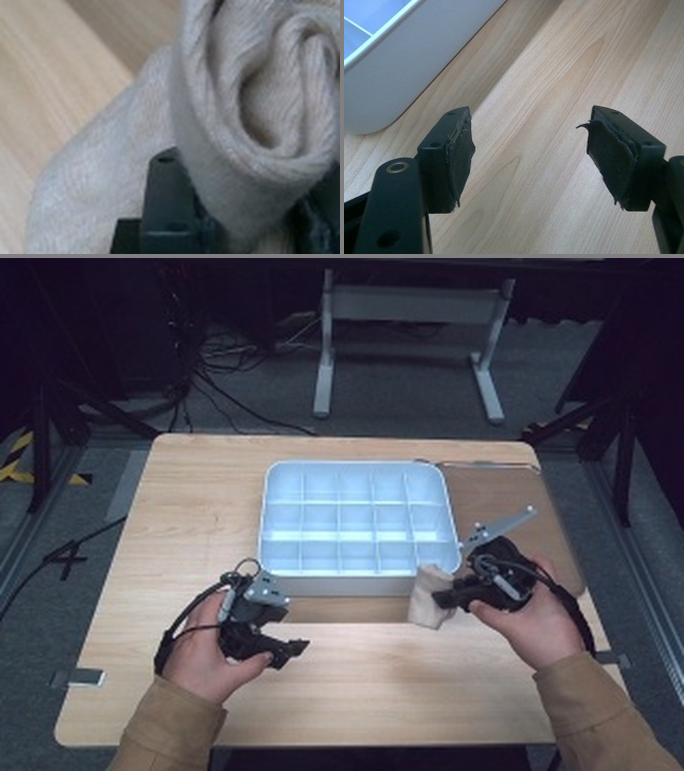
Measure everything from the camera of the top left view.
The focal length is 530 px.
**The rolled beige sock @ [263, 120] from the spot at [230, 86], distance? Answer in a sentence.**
It's about 0.008 m.

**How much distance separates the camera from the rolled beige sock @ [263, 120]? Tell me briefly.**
Depth: 0.081 m.

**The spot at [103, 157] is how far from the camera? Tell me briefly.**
Roughly 0.098 m from the viewpoint.

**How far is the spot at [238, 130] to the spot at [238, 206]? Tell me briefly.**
Just about 0.011 m.

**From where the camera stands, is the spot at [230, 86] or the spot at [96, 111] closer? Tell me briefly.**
Closer: the spot at [230, 86]

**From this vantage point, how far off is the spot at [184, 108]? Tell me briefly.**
Roughly 0.077 m from the viewpoint.

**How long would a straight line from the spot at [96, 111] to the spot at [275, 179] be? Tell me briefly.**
Roughly 0.182 m in a straight line.

